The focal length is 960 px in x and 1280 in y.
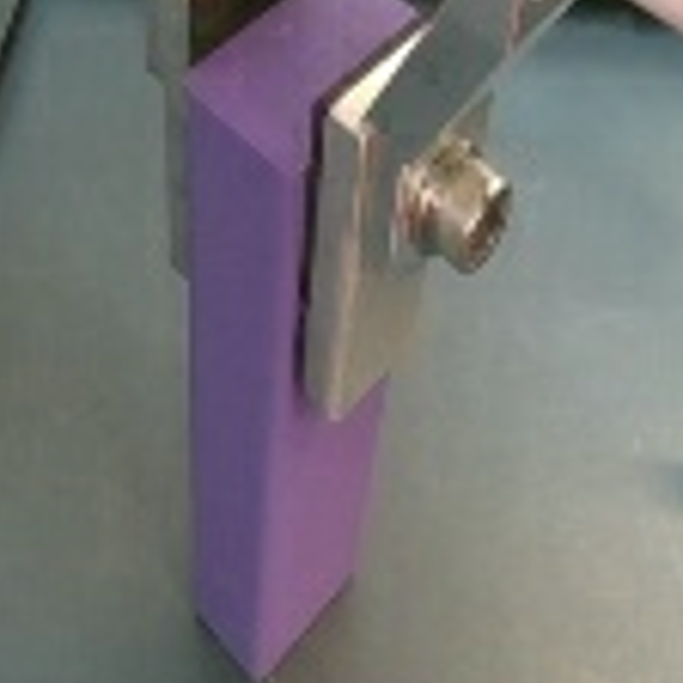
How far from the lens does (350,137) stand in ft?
0.374

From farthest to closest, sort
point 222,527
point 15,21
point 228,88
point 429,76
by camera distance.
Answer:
point 15,21
point 222,527
point 228,88
point 429,76

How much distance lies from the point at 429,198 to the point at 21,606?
0.126 m

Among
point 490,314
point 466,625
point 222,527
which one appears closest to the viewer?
point 222,527

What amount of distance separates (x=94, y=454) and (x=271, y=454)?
8.3cm

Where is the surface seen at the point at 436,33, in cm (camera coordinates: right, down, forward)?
(1.0, -2.4, 10.6)

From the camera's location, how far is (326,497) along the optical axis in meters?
0.178

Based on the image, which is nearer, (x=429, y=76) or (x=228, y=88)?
(x=429, y=76)

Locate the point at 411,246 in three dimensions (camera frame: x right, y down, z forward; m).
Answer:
(0.008, -0.009, 0.122)

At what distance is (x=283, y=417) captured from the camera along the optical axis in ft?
0.491

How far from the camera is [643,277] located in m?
0.269

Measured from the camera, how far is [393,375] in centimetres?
24.2

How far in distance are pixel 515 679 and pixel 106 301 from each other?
125mm

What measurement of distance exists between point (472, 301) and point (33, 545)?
0.403 ft

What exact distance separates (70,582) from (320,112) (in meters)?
0.113

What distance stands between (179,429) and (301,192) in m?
0.111

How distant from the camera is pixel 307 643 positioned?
0.654ft

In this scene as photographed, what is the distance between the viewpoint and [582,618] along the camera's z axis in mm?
210

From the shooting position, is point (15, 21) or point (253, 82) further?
point (15, 21)

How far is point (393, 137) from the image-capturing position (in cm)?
11.4

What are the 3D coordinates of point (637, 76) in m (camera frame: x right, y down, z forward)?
(0.091, -0.061, 0.318)

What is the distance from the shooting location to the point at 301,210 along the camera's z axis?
0.127 meters
